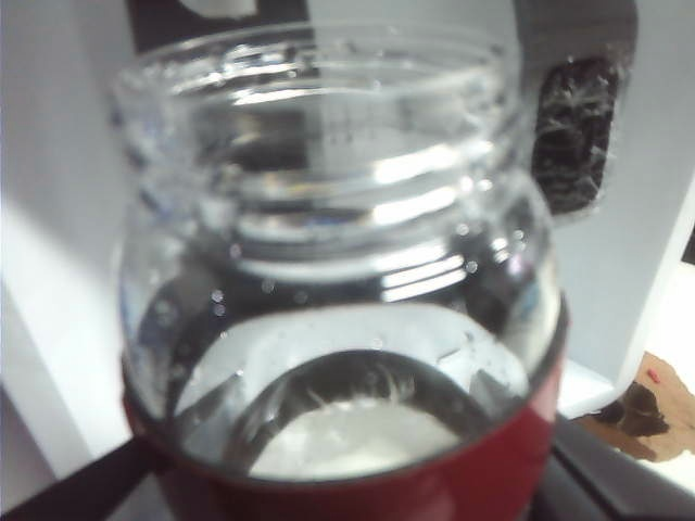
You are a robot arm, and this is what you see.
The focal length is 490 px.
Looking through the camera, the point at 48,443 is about 158 millimeters away.
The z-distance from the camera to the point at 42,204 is 131 millimeters.
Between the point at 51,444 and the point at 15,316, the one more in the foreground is the point at 15,316.
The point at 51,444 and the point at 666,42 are 255 millimeters apart.
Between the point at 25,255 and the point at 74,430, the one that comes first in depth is the point at 25,255.
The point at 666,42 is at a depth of 181 millimeters.
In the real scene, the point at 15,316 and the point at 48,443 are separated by 47 millimeters, point to point.
